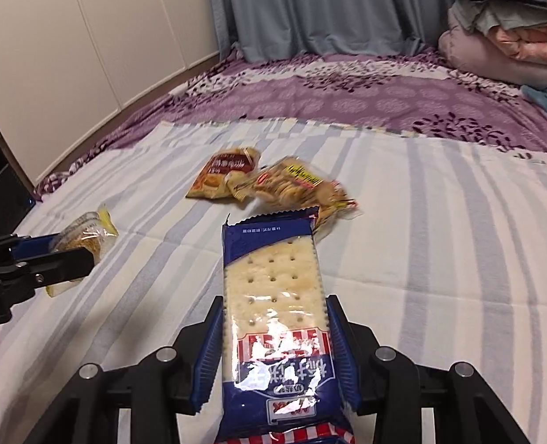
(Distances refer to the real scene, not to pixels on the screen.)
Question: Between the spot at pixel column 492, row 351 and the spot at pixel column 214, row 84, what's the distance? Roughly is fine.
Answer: about 1.27 m

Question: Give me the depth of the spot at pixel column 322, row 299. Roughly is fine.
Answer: about 0.11 m

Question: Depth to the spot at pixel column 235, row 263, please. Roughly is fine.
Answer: about 0.12 m

